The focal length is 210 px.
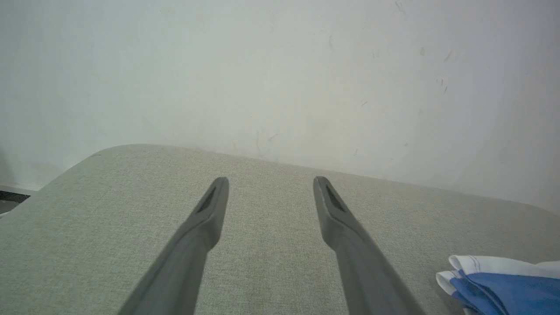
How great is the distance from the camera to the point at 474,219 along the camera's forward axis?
1.188 ft

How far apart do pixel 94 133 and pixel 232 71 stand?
1.359ft

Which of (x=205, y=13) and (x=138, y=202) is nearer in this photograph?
(x=138, y=202)

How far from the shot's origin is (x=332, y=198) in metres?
0.093

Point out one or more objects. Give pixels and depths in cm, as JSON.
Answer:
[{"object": "garment", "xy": [503, 285], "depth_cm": 18.0}]

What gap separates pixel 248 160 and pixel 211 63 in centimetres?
24.0

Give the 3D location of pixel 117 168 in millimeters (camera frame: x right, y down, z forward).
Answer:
(-256, 4, 333)

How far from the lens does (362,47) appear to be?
0.455 meters

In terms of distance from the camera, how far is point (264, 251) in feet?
0.755

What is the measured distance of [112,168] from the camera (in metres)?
0.333

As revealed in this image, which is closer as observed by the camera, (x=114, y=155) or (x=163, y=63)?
(x=114, y=155)

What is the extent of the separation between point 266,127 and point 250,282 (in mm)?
407

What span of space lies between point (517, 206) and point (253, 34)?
0.698 meters

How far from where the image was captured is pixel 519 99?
0.506m

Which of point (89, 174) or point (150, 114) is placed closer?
point (89, 174)

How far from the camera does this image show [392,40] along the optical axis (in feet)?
1.468

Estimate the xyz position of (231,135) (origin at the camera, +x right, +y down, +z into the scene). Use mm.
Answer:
(-125, -80, 561)

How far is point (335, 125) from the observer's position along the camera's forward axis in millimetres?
545
